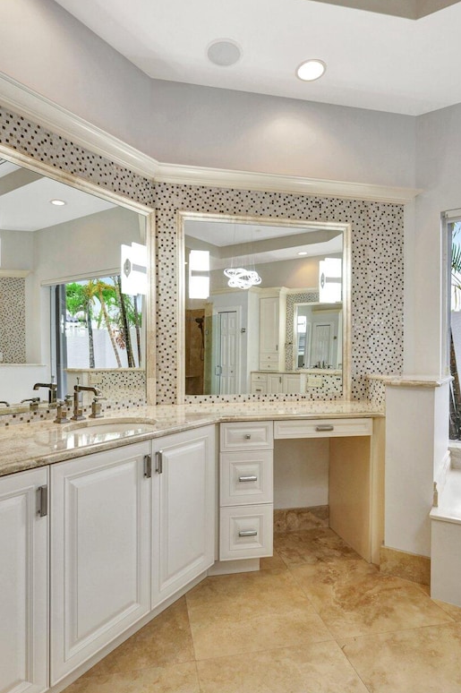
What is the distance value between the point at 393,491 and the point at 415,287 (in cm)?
136

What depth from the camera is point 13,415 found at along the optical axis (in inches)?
74.9

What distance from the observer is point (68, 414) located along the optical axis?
2.14 meters

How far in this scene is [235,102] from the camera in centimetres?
273

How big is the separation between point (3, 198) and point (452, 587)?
2.68 m

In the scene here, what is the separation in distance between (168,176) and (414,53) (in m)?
1.49

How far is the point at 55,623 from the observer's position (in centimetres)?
137

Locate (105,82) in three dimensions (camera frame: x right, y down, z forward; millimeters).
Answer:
(-664, -1394, 2321)

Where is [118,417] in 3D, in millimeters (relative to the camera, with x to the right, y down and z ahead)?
(-565, 361, 2172)

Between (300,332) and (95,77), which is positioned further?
(300,332)

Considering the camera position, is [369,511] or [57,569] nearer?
[57,569]

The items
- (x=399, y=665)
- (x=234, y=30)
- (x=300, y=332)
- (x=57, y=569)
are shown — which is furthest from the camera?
(x=300, y=332)

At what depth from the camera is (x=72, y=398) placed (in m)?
2.12

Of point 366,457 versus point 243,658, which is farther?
point 366,457

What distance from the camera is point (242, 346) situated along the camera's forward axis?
268cm

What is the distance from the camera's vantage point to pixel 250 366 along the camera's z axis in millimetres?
2705

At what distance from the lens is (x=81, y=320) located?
2.22m

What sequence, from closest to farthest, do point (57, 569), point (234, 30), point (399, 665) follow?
point (57, 569) < point (399, 665) < point (234, 30)

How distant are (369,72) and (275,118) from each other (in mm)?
588

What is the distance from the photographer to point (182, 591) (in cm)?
207

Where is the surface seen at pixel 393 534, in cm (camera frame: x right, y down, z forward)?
(87, 101, 230)

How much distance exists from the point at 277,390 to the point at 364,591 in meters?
1.18

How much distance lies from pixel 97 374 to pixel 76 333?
0.82 feet
